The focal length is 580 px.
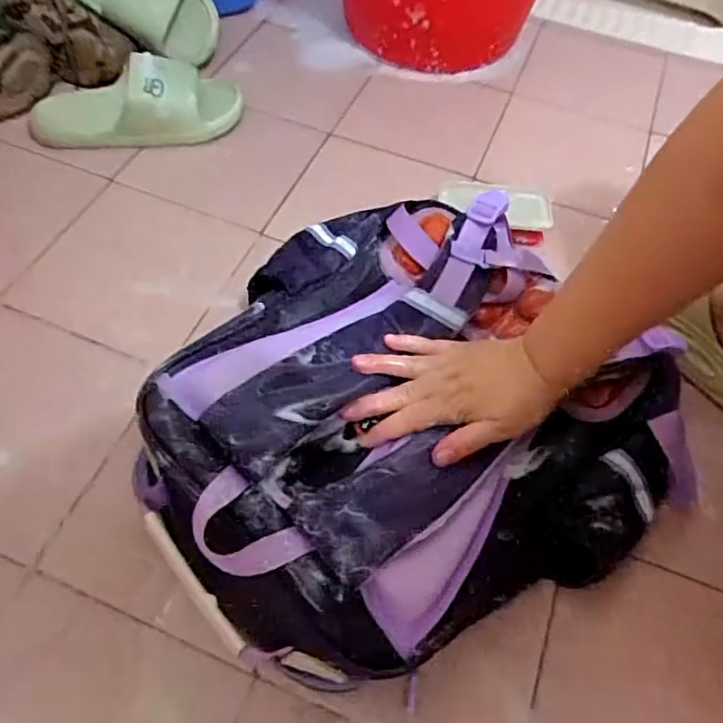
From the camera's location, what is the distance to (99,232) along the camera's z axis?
0.646 m

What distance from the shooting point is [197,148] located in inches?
27.89

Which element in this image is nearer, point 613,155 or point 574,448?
point 574,448

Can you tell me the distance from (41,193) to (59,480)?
0.358m

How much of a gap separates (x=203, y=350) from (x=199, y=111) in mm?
378

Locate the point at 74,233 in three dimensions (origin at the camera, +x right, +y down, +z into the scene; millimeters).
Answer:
(-320, -142, 646)

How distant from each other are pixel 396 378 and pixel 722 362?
32.6cm

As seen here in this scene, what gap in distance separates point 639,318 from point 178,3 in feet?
2.272

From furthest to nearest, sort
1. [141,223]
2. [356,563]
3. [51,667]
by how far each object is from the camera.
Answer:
[141,223], [51,667], [356,563]

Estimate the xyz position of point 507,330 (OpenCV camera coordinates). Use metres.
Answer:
(0.138, -0.029, 0.545)

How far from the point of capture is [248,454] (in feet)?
1.318

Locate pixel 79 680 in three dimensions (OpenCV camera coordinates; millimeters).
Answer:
(-208, 236, 429)

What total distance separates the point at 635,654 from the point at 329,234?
1.474ft

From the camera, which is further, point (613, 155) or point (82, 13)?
point (613, 155)

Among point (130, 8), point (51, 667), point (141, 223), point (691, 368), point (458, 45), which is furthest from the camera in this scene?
point (458, 45)

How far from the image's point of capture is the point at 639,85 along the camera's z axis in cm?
85.4

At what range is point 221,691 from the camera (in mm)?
428

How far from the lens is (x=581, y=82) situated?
2.755 feet

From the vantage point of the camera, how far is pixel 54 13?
704 millimetres

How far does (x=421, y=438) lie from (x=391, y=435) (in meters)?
0.024

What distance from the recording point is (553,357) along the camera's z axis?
1.334 feet

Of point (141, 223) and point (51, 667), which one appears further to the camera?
point (141, 223)

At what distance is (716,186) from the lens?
0.321 m
